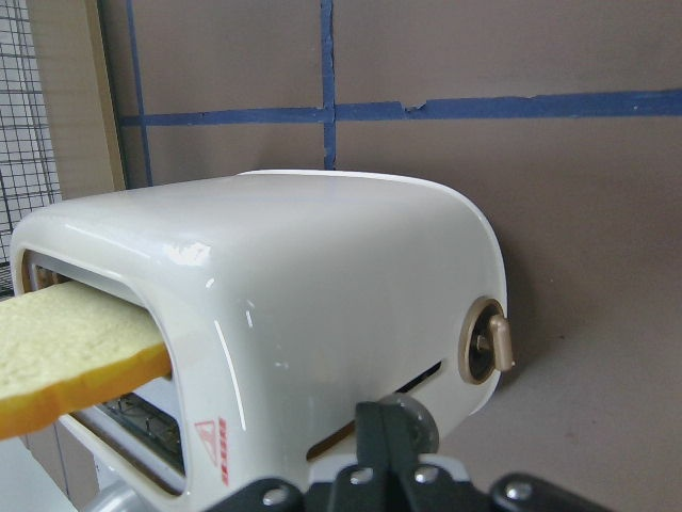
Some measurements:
Query: Distance, the surface at (366, 237) to the surface at (320, 125)? No need to be exact.
Result: 0.15 meters
Query: How far does the camera sit from the surface at (320, 125)? No need to be exact.
Result: 0.32 meters
Query: Which one is farther, camera-wise: the surface at (366, 237) or the surface at (360, 143)?
Result: the surface at (360, 143)
Query: I'm wondering how far the surface at (360, 143) is from the surface at (213, 421). No need to be exact.
Result: 0.19 meters
Query: how far is the surface at (285, 316) from the surface at (141, 182) in real life
No need to be exact.
Result: 0.40 meters
Query: Which is nearer to us in this shot, the surface at (213, 421) or the surface at (582, 461)?
Result: the surface at (213, 421)
Query: Can you see whether the surface at (285, 316) or the surface at (141, 182) is farther from the camera?
Result: the surface at (141, 182)
